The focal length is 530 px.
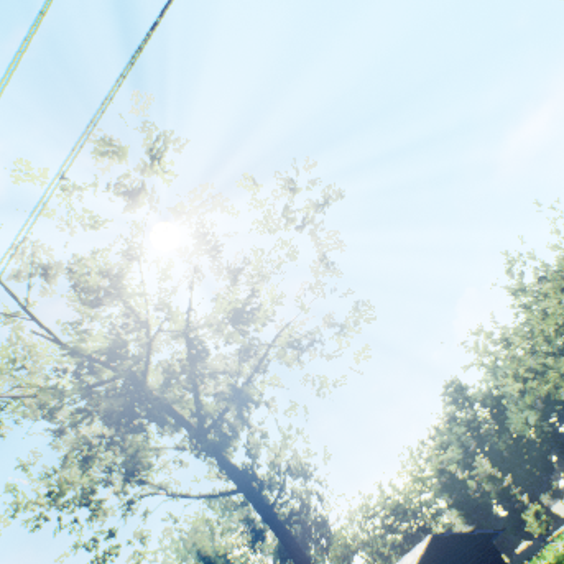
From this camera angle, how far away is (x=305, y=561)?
18340 millimetres

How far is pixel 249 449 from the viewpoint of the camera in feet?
68.6

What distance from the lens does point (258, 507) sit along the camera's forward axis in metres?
19.2

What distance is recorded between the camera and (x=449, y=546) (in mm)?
32670

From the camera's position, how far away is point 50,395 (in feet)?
64.0

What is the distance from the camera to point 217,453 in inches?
781
